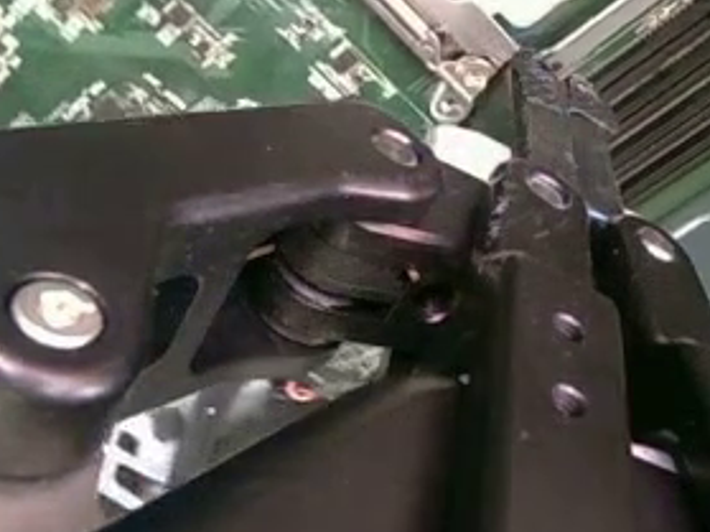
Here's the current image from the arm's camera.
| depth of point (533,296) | 9.4 cm |
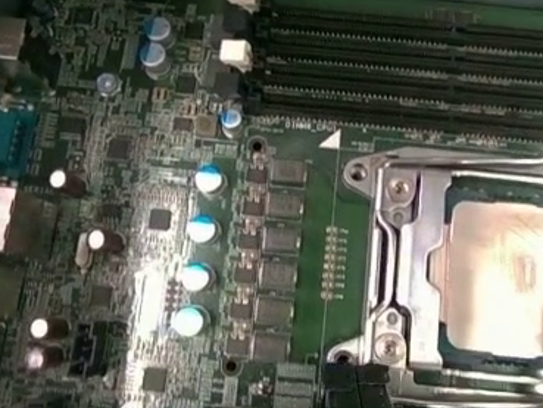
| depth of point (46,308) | 17.8 cm |
